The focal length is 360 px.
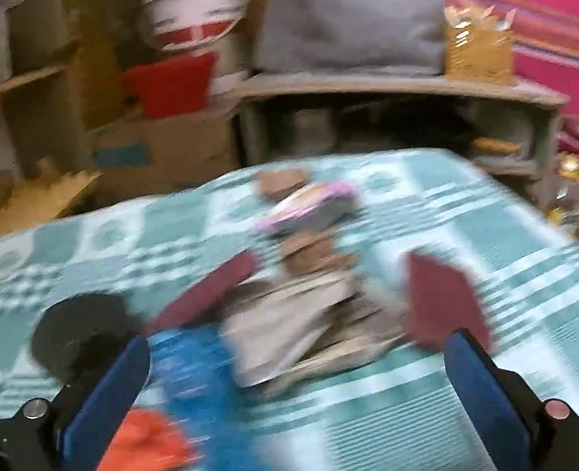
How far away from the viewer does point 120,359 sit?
0.088 metres

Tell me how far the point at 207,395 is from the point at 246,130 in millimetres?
710

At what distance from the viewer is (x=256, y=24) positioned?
0.923 metres

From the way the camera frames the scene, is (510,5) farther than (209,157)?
Yes

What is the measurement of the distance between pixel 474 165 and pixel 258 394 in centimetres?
79.5

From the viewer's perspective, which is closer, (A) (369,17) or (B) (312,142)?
(A) (369,17)

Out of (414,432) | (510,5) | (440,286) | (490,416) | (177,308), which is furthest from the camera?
(510,5)

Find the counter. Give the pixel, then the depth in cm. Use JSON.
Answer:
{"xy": [499, 235], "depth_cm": 30.1}

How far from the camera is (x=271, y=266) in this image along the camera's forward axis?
30.7 centimetres

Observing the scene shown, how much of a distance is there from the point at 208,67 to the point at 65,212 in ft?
1.439

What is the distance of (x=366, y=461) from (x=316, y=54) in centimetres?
87.5

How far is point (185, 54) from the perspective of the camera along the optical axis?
84.0 cm

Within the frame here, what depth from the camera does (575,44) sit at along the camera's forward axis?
2.570 feet

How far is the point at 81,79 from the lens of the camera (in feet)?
2.375

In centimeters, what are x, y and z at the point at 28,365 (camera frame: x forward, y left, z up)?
(22.2, 21.0, -10.5)

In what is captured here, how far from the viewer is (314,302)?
8.23 inches

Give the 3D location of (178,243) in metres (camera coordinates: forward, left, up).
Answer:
(0.351, 0.111, -0.009)

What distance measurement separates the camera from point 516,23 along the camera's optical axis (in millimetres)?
802
